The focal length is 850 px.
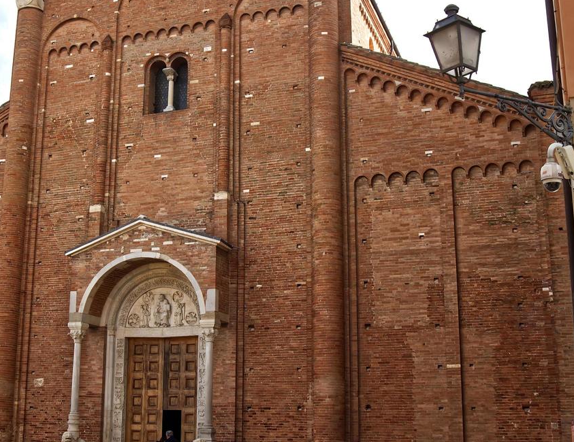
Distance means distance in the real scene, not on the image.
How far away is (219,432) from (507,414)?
16.4 ft

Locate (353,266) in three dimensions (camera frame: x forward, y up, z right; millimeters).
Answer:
(15442, -815, 1188)

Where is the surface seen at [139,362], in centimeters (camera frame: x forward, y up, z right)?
(1661, -278, -290)

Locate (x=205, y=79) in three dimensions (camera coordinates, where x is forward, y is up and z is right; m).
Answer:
(17.30, 2.92, -1.67)

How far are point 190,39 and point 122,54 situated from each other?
1.62 m

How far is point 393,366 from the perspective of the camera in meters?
14.8

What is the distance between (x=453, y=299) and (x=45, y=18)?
37.0 feet

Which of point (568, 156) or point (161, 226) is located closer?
point (568, 156)

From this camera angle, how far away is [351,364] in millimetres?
15049

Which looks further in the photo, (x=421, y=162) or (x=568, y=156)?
(x=421, y=162)

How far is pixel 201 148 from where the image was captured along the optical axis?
55.4 ft

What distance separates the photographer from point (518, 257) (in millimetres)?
14526

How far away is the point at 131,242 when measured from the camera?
16079 millimetres

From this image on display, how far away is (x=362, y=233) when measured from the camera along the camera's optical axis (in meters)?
15.6

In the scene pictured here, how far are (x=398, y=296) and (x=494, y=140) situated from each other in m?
3.22

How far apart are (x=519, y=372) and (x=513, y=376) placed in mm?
128

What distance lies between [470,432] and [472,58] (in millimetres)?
8048

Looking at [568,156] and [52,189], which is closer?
[568,156]

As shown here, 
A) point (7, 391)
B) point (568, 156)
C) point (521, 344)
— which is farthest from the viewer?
point (7, 391)

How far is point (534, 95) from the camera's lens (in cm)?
1472

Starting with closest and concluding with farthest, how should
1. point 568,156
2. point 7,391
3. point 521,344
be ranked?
point 568,156, point 521,344, point 7,391

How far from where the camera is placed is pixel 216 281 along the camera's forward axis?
1540 centimetres

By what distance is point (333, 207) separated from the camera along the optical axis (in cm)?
1544
